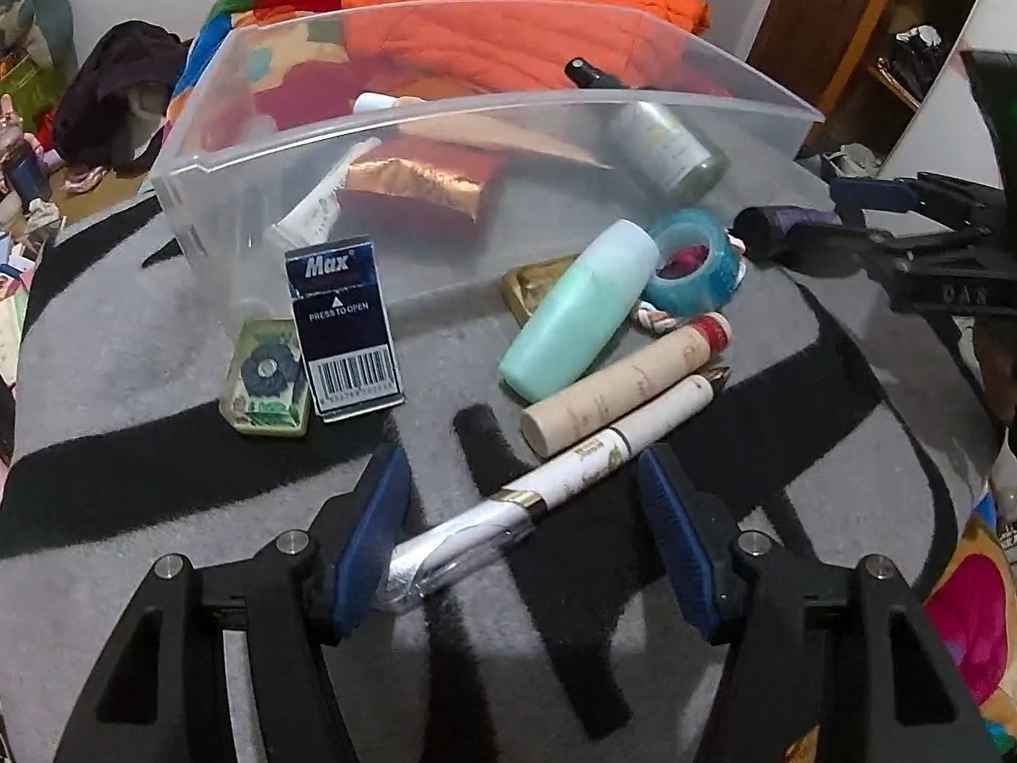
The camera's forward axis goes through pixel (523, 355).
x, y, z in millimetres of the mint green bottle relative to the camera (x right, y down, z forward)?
20, -11, 142

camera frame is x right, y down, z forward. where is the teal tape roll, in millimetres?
64, -18, 151

